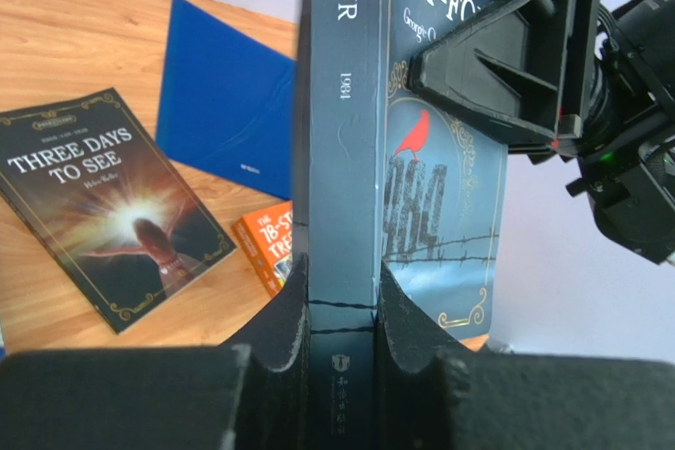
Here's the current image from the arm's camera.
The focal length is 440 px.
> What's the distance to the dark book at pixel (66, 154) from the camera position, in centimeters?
38.1
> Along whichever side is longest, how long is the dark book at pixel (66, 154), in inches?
8.2
